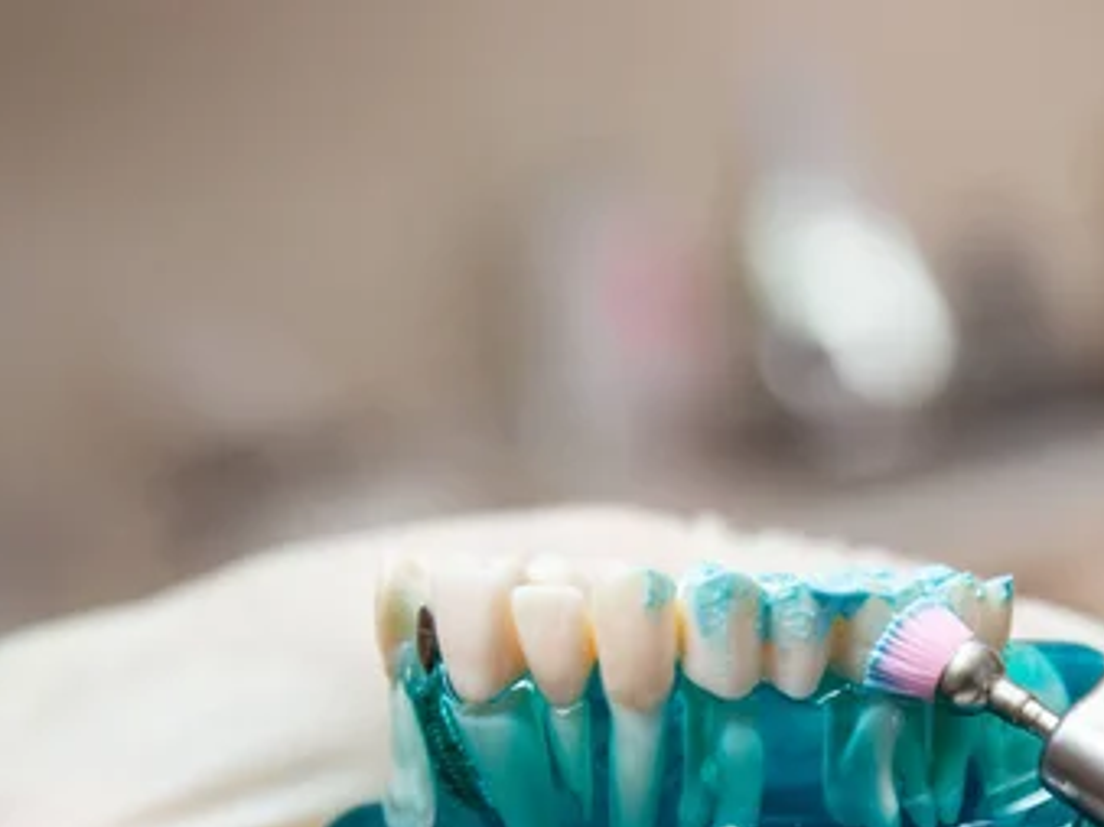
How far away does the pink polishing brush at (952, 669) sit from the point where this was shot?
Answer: 24 centimetres.
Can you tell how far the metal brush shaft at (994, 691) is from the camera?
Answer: About 24 centimetres.
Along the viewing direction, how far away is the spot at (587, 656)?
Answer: 25 centimetres.
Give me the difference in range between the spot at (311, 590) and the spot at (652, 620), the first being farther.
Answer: Approximately 6 centimetres.
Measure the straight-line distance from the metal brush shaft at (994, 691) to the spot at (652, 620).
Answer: approx 3 centimetres
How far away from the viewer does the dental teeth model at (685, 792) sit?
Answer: That's 25 centimetres.
